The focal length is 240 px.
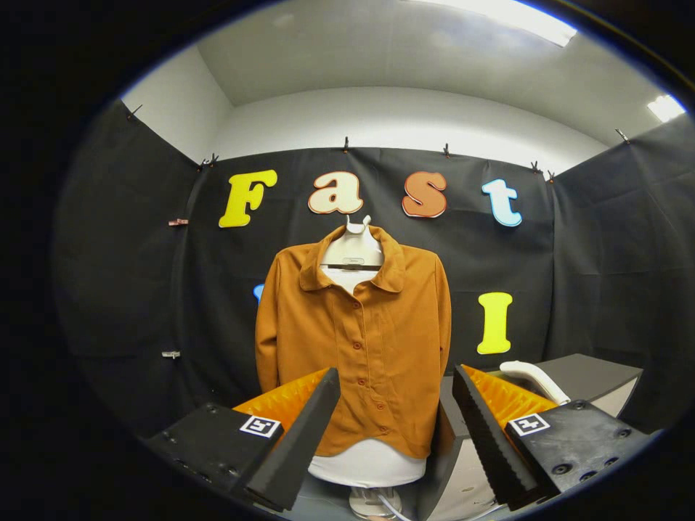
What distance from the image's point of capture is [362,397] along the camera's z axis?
0.430m

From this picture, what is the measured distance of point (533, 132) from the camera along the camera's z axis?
1058 millimetres

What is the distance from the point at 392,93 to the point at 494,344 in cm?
179.1

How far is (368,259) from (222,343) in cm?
83.8

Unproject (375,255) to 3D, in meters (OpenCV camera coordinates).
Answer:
(0.061, -0.014, 0.530)

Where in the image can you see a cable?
(395, 511)

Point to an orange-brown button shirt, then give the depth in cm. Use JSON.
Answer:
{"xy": [356, 340], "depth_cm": 47.0}

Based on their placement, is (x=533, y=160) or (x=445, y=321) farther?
(x=533, y=160)

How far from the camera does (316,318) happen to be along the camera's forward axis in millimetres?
492

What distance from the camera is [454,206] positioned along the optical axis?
95.6 cm

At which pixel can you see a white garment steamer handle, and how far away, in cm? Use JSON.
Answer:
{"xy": [542, 376], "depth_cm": 31.9}

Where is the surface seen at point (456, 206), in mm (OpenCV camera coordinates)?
(473, -285, 955)

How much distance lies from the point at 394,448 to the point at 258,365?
0.375 meters

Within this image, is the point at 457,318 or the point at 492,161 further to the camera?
the point at 492,161

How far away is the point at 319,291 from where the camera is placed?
50.0 cm

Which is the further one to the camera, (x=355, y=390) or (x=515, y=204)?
(x=515, y=204)

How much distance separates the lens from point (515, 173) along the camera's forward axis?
0.947m

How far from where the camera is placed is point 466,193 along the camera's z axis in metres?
0.959

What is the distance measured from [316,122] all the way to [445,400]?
154.9 centimetres

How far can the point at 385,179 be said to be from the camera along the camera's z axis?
1018mm

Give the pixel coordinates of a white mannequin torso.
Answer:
(368,464)
